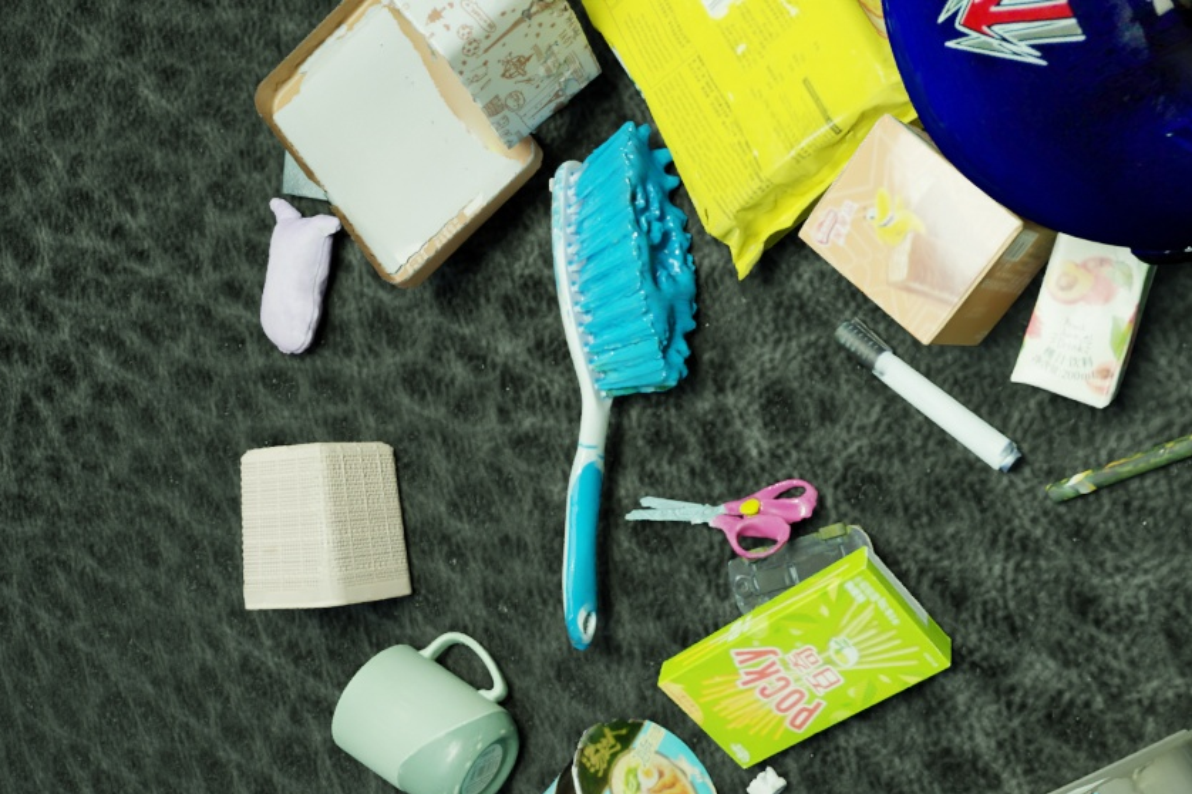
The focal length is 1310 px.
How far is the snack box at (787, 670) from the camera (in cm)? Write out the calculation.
Opposite edges: (698, 727), (918, 601)
True size ≈ 15.0 cm
Size in the image = √((918 - 698)² + (727 - 601)²) = 254 px
Distance = focal length × true size / size in the image = 1310 × 15.0 / 254 = 77.4 cm
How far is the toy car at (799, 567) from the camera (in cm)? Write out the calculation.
Opposite edges: (729, 591), (857, 525)
True size ≈ 8.6 cm
Size in the image = √((857 - 729)² + (591 - 525)²) = 144 px
Distance = focal length × true size / size in the image = 1310 × 8.6 / 144 = 78.2 cm
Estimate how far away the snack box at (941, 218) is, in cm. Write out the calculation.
Opposite edges: (841, 171), (1015, 302)
True size ≈ 11.6 cm
Size in the image = √((1015 - 841)² + (302 - 171)²) = 218 px
Distance = focal length × true size / size in the image = 1310 × 11.6 / 218 = 69.7 cm
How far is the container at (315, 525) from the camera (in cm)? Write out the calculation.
Opposite edges: (241, 523), (403, 523)
True size ≈ 11.5 cm
Size in the image = 403 - 241 = 162 px
Distance = focal length × true size / size in the image = 1310 × 11.5 / 162 = 93.0 cm
